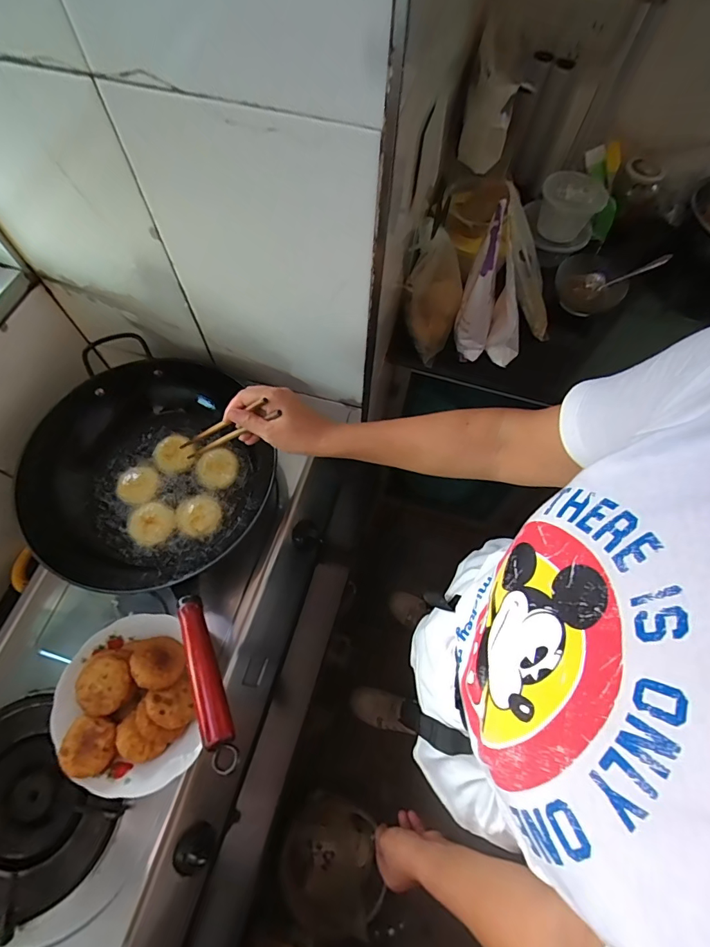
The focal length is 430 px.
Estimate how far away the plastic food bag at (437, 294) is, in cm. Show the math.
Endpoints: (437, 229), (432, 359)
Physical size ≈ 20.9 cm
Size in the image = sqrt((437 - 432)^2 + (359 - 229)^2) = 130 px
Distance = focal length * physical size / size in the image = 430 * 20.9 / 130 = 69.1 cm
